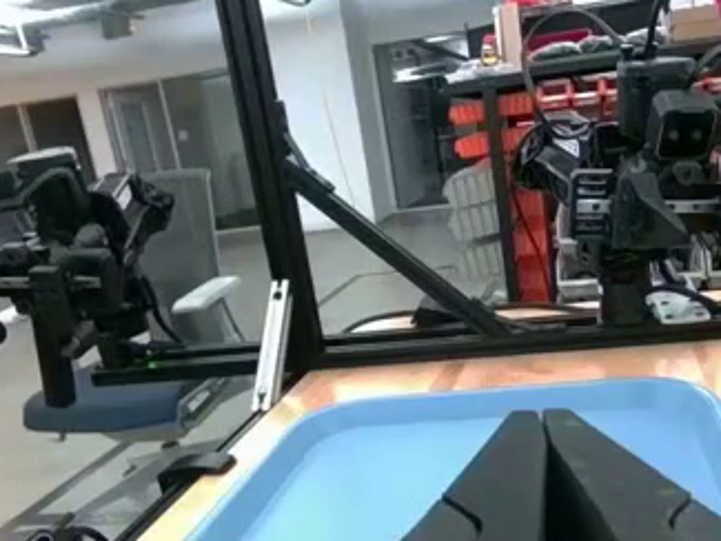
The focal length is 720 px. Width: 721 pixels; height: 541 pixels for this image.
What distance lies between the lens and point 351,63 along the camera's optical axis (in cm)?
530.4

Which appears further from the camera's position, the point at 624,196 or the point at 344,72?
the point at 344,72

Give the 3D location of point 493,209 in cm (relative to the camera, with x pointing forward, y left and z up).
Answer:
(276.4, -52.4, 23.6)

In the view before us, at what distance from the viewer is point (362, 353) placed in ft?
2.603

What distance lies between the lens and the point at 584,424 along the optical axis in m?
0.094

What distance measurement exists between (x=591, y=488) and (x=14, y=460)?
324.4cm

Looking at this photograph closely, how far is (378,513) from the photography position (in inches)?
18.50

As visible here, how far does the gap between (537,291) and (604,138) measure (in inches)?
85.88

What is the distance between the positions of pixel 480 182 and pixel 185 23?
3.366m

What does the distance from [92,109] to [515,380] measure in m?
5.441

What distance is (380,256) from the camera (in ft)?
2.536

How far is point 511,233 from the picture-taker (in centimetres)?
274.2

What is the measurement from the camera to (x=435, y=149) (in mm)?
5285

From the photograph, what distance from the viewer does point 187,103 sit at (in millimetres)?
5432

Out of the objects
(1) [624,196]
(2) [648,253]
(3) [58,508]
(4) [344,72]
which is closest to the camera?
(1) [624,196]

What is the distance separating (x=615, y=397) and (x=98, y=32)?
5.603 m

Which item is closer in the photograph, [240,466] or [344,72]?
[240,466]

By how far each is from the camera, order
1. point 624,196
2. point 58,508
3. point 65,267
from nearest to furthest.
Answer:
point 624,196 < point 65,267 < point 58,508

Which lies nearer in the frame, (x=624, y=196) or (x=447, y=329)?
(x=624, y=196)

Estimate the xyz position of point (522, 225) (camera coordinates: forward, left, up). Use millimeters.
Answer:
(2735, -633, 176)

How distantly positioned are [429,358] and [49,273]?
1.278 ft

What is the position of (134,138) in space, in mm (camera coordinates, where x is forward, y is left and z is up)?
(5535, 1595, 943)

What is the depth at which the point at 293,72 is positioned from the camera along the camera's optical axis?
5.376 meters
